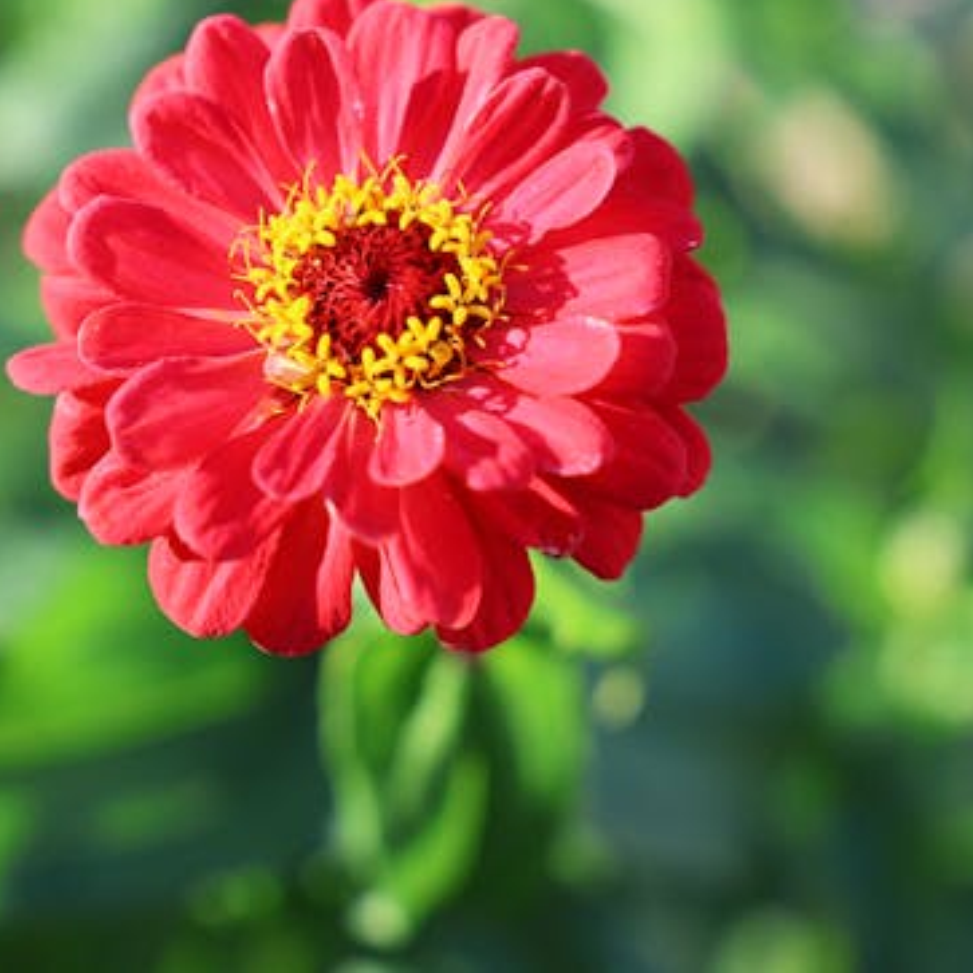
Query: Before I do anything, I need to know how wide the flower disc florets is.
a) 3.9 inches
b) 8.5 inches
c) 1.8 inches
d) 0.9 inches
Result: d) 0.9 inches
Query: Depth reading at the flower disc florets?
a) 21.9 inches
b) 79.2 inches
c) 41.6 inches
d) 11.5 inches
Result: d) 11.5 inches
